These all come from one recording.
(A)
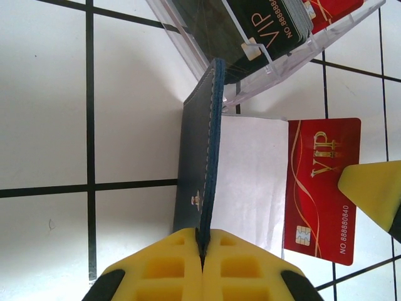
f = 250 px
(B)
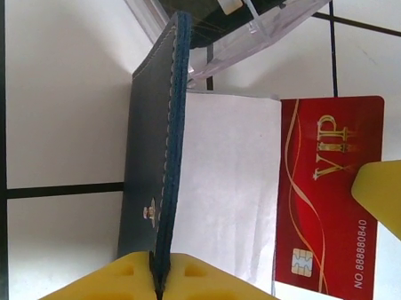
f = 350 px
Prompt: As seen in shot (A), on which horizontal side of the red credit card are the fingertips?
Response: Left.

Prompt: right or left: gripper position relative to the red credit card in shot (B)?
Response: Left.

